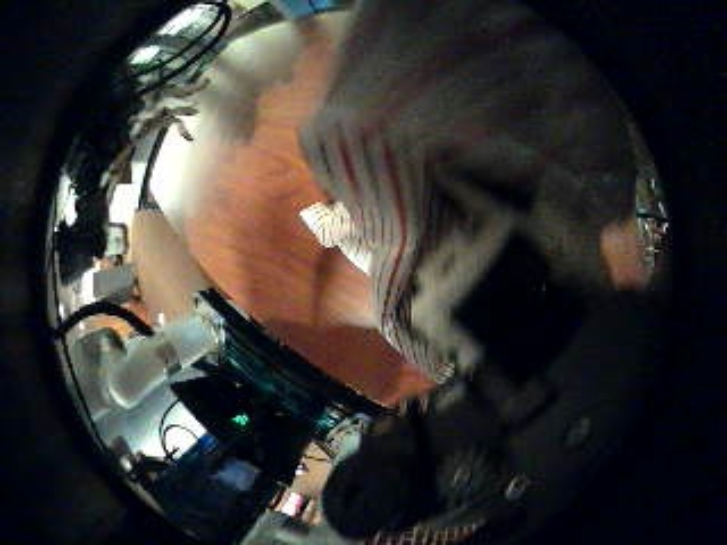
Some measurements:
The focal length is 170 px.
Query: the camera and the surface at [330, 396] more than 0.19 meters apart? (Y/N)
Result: Y
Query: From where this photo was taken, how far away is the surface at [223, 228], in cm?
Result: about 20.8 centimeters
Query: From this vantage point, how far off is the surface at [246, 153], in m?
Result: about 0.179 meters
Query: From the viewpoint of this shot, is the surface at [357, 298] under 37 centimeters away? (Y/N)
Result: Y
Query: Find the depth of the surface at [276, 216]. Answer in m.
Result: about 0.184 meters
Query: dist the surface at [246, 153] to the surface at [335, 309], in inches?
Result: about 9.5 inches
